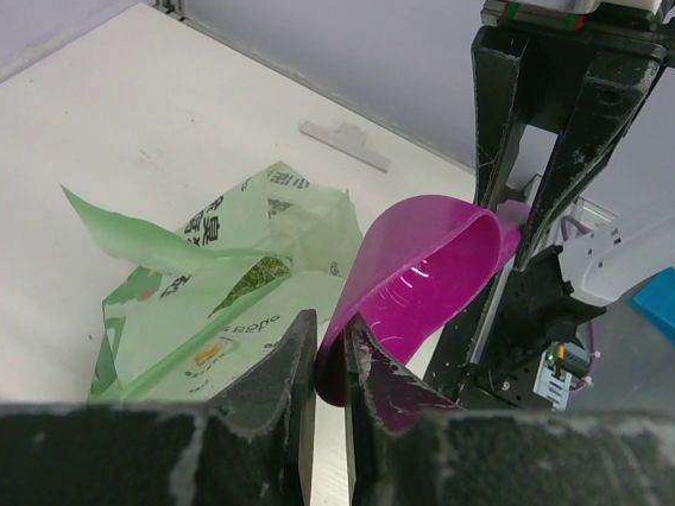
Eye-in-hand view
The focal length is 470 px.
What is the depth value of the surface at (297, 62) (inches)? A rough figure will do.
33
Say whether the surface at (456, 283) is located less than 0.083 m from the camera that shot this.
no
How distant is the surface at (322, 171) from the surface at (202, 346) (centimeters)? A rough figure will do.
41
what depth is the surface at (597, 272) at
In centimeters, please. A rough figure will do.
44
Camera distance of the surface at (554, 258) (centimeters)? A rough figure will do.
49
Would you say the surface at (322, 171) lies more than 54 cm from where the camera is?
yes
